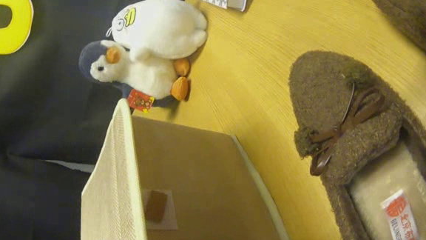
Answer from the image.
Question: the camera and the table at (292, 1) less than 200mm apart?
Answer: no

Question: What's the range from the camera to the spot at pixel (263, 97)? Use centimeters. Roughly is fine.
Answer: 34cm

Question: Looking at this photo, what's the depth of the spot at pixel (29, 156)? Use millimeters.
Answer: 879mm

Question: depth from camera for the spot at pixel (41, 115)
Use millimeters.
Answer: 795mm

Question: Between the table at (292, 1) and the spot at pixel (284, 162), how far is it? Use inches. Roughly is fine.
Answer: 10in

